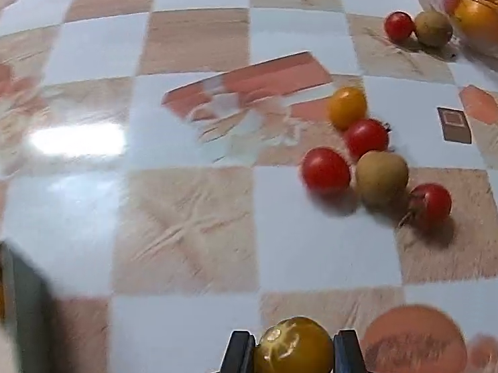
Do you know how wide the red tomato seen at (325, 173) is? ~2.3cm
